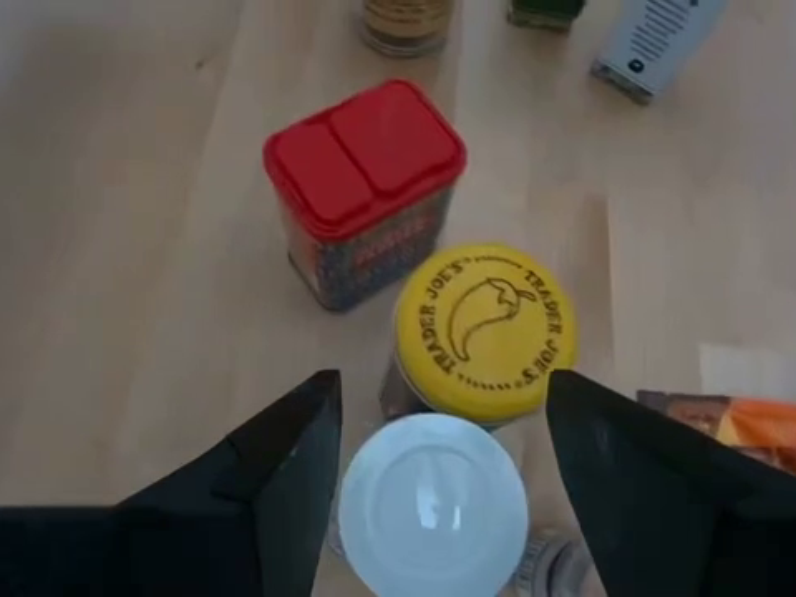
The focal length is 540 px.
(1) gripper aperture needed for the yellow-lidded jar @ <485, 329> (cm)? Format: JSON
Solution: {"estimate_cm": 4.8}
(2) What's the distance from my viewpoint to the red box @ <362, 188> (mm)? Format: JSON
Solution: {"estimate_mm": 181}
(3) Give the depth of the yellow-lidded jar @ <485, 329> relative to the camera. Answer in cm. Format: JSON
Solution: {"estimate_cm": 14.0}
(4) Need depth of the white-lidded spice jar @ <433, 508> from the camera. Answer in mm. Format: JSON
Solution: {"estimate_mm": 124}
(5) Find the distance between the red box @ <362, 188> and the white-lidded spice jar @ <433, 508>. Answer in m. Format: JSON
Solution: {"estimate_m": 0.106}
